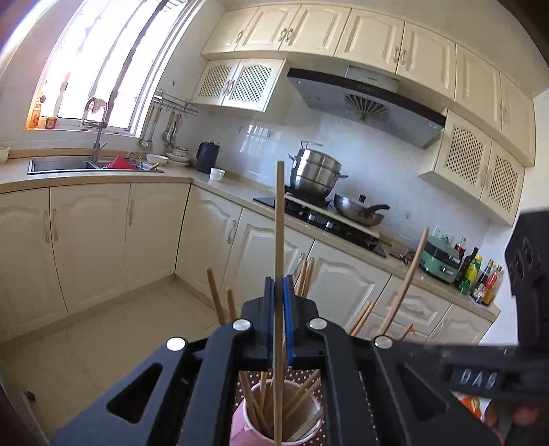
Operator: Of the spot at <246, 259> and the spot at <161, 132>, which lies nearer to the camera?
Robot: spot at <246, 259>
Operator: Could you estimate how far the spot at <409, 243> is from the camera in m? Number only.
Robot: 1.27
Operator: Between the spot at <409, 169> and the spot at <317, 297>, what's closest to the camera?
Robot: spot at <317, 297>
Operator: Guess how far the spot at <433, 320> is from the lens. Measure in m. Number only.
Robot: 0.78
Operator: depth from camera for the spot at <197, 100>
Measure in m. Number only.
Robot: 1.41
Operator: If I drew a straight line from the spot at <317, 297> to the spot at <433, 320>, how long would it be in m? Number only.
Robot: 0.64
